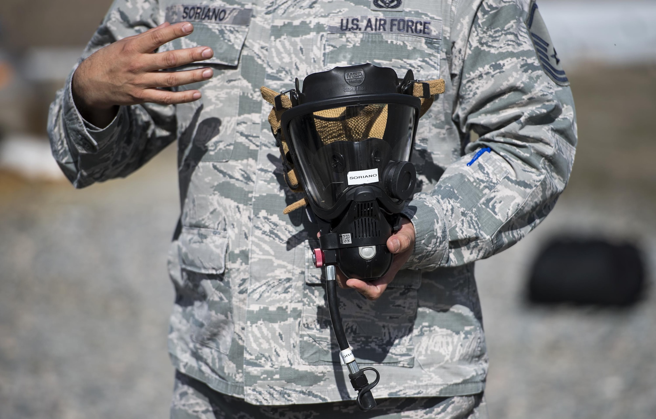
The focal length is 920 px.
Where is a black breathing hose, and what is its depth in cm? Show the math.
Location: (344, 346)
Opposite edges: (326, 266), (369, 408)
Apparent span = √((369 − 326)² + (408 − 266)²) = 148 px
Physical span ≈ 15.9 cm
Depth = focal length × physical span / apparent span = 920 × 15.9 / 148 = 98.8 cm
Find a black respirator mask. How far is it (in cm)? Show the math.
Location: (351, 171)
Opposite edges: (351, 66), (362, 407)
Apparent span = √((362 − 351)² + (407 − 66)²) = 341 px
Physical span ≈ 36.2 cm
Depth = focal length × physical span / apparent span = 920 × 36.2 / 341 = 97.7 cm
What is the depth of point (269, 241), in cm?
107.5
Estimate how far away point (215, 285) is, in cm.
110.1
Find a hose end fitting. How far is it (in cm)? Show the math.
Location: (364, 388)
Opposite edges: (362, 368), (366, 409)
Apparent span = √((366 − 362)² + (409 − 368)²) = 41 px
Physical span ≈ 4.5 cm
Depth = focal length × physical span / apparent span = 920 × 4.5 / 41 = 101.0 cm
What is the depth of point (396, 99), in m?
0.970
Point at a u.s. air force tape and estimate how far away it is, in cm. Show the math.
Location: (387, 26)
Opposite edges: (329, 23), (440, 27)
Apparent span = √((440 − 329)² + (27 − 23)²) = 111 px
Physical span ≈ 13.0 cm
Depth = focal length × physical span / apparent span = 920 × 13.0 / 111 = 107.7 cm
